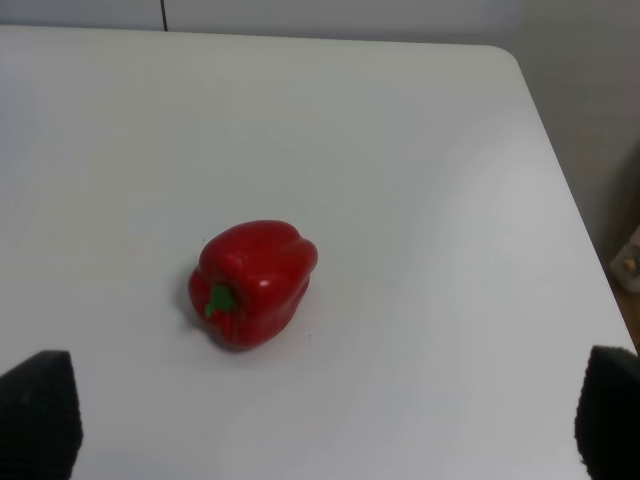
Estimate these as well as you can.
* **lateral move to align with the red bell pepper at (250, 279):** left 4.5 centimeters
* **the red bell pepper at (250, 279) axial distance ahead of gripper:** 23.2 centimeters
